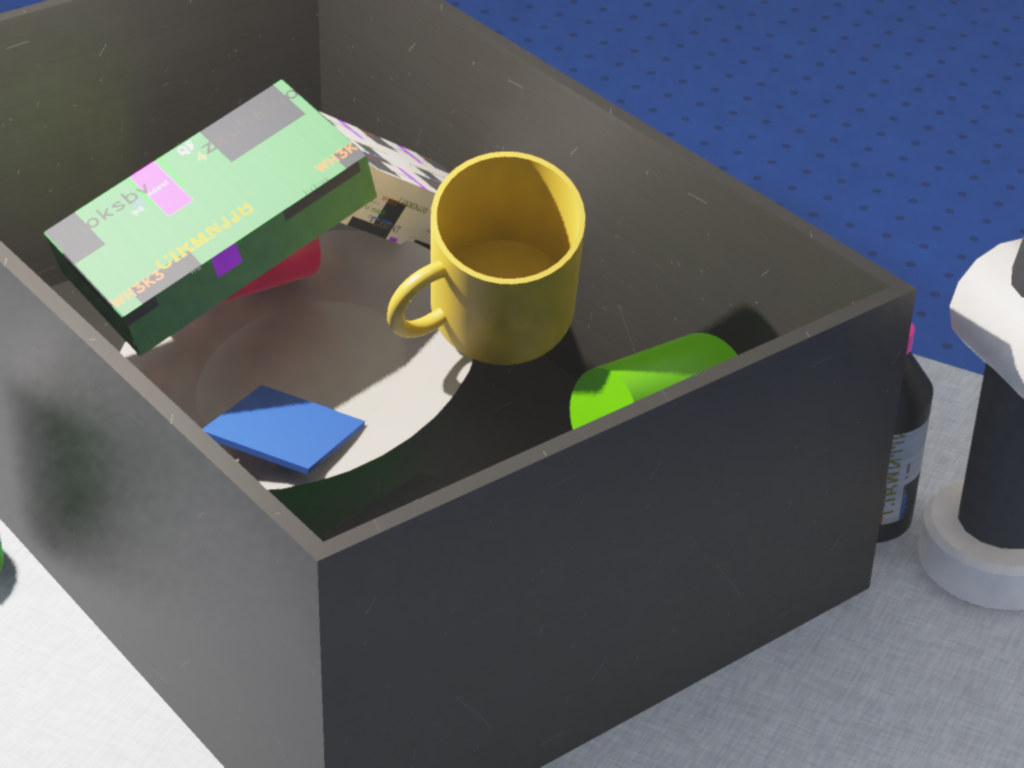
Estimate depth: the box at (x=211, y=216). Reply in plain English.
The depth at the box at (x=211, y=216) is 1.27 metres.
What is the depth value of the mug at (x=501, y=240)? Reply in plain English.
Looking through the camera, the mug at (x=501, y=240) is about 1.34 metres away.
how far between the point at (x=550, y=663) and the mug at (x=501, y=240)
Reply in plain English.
The distance separating the point at (x=550, y=663) and the mug at (x=501, y=240) is roughly 0.29 metres.
